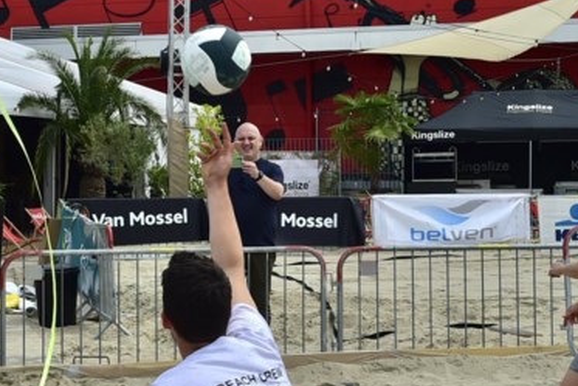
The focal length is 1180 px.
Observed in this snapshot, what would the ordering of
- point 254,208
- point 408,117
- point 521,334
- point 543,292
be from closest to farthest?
point 254,208 < point 521,334 < point 543,292 < point 408,117

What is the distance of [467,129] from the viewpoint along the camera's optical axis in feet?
88.0

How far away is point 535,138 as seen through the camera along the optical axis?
26394 millimetres

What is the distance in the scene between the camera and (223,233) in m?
3.82

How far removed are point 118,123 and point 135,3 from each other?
1106cm

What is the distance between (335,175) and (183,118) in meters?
7.40

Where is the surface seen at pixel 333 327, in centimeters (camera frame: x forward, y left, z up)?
(993, -38, -114)

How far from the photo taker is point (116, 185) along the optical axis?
88.4ft

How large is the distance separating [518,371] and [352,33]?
25.3 metres

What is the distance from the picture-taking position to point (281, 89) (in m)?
35.2

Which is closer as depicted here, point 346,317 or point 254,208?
point 254,208

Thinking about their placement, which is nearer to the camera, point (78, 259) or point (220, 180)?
point (220, 180)

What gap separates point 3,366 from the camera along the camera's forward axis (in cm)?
932

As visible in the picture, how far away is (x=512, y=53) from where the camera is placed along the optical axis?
3240cm

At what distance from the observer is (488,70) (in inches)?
1359

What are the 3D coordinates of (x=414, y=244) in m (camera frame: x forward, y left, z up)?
(11.58, -1.24, -0.50)

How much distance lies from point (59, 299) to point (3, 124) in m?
17.1

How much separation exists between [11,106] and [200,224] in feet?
42.1

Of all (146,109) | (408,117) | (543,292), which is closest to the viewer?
(543,292)

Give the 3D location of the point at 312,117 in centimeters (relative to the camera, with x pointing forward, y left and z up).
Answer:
(3513, -69, 225)

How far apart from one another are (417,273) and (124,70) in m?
19.1

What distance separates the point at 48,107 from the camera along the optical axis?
25474 millimetres

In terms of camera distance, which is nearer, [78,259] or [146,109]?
[78,259]
